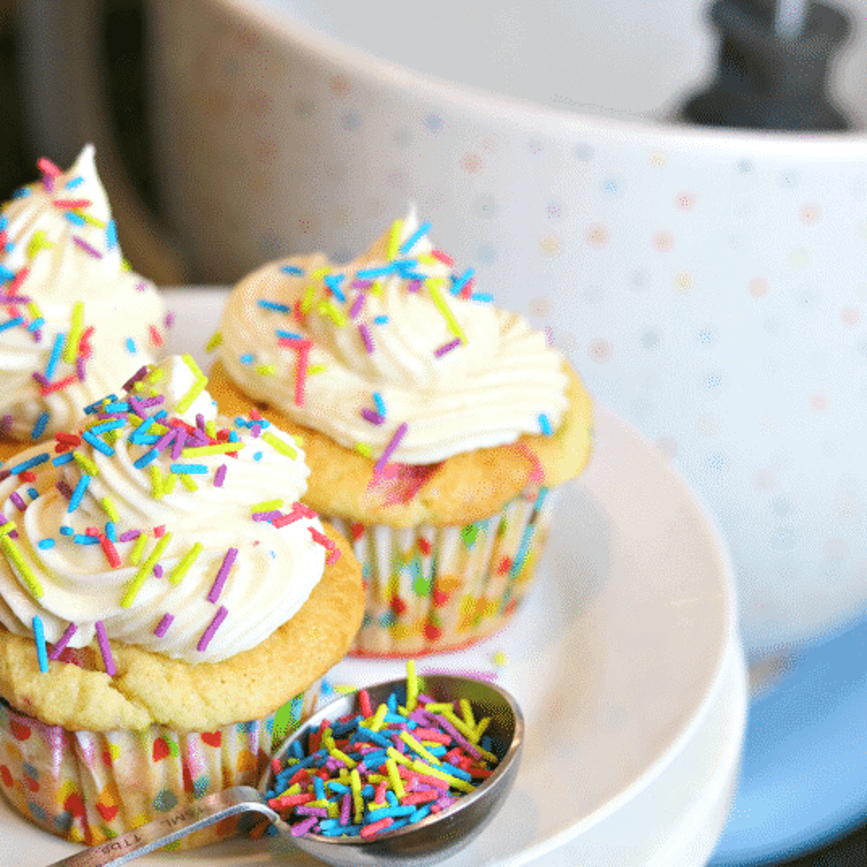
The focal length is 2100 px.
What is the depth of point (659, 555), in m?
0.43
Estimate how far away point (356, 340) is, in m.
0.41
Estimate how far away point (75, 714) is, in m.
0.35
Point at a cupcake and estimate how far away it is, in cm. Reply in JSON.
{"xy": [148, 609], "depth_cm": 35.3}
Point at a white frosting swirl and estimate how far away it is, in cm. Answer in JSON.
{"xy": [149, 510], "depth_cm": 35.7}
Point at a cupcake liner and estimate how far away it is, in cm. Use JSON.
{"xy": [126, 765], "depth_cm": 36.8}
